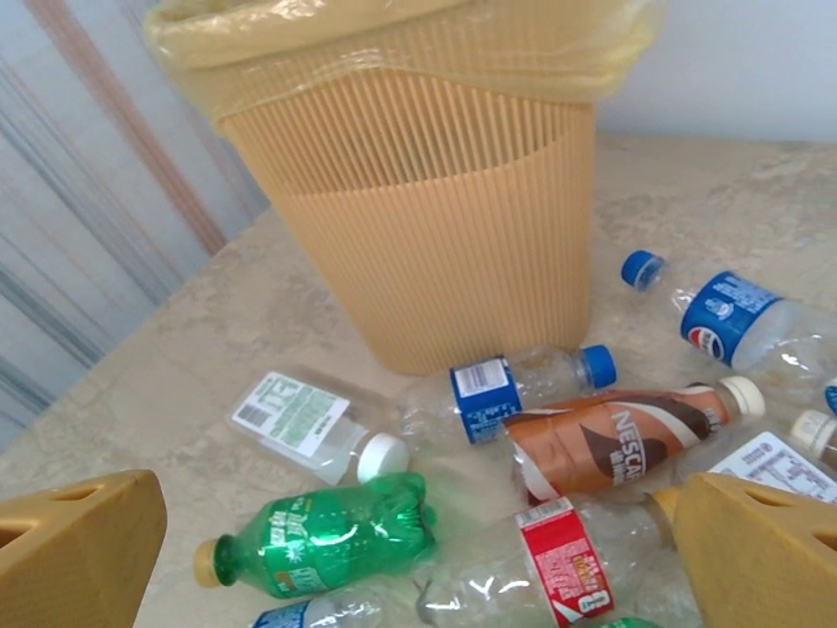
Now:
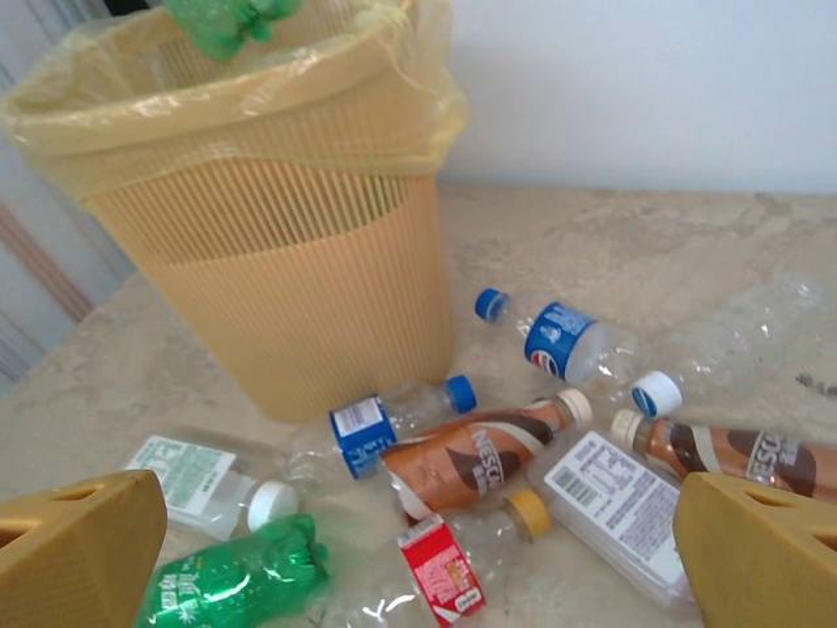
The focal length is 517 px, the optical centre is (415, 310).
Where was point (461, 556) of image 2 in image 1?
[591, 552]
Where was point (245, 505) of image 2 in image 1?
[355, 454]
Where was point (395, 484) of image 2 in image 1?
[518, 457]
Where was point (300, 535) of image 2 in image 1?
[410, 495]
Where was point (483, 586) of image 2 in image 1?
[612, 590]
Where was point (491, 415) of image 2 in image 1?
[635, 395]
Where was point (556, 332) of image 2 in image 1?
[727, 308]
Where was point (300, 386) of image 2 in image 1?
[420, 338]
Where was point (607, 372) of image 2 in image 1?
[794, 362]
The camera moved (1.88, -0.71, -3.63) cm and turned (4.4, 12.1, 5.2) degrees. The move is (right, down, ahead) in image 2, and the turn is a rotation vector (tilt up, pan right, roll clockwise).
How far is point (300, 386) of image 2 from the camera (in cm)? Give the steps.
Same point in image 1: (420, 338)
Lens distortion: small
Corrected for the turn = (420, 338) rotated by (-4.4, -12.1, -5.2) degrees = (314, 384)
Parallax in x = 314 - 300 = 14 px
Pixels from centre = 314 - 415 = -101 px
Depth = (focal length * move right - pixels from centre * move ahead) / parallax = (517 * 1.88 - (-101) * (-3.63)) / 14 = (971.96 - 366.63) / 14 = 605.33 / 14 = 43.2 cm
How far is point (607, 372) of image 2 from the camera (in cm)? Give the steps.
Same point in image 1: (794, 362)
Lens distortion: small
Corrected for the turn = (794, 362) rotated by (-4.4, -12.1, -5.2) degrees = (653, 368)
Parallax in x = 653 - 607 = 46 px
Pixels from centre = 653 - 415 = 238 px
Depth = (focal length * move right - pixels from centre * move ahead) / parallax = (517 * 1.88 - 238 * (-3.63)) / 46 = (971.96 - (-863.94)) / 46 = 1835.9 / 46 = 39.9 cm
